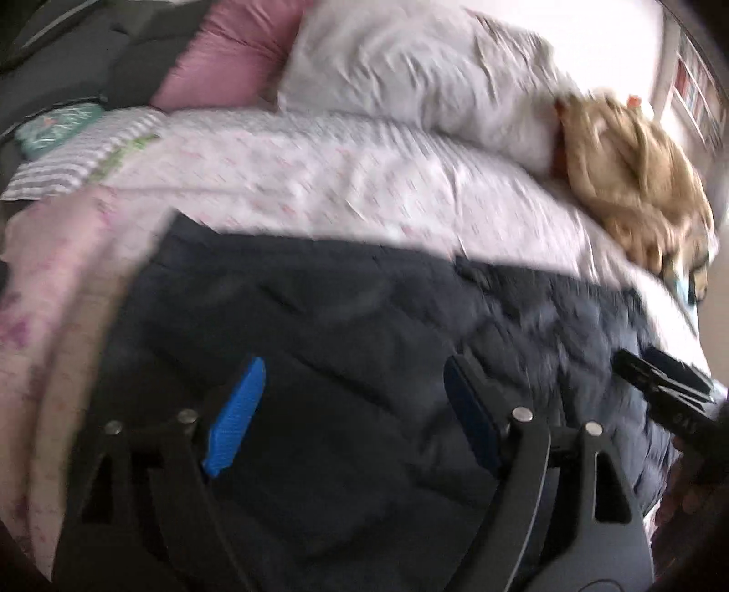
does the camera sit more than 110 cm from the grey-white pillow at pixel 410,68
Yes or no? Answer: no
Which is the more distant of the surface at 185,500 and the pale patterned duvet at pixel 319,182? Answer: the pale patterned duvet at pixel 319,182
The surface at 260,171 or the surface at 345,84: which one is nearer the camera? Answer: the surface at 260,171
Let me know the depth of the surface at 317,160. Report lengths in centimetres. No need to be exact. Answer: 35 cm
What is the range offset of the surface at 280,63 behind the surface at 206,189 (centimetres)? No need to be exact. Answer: 23 cm
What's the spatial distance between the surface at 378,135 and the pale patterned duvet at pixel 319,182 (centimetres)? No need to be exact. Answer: 22 cm
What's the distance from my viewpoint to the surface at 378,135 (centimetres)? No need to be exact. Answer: 47 cm
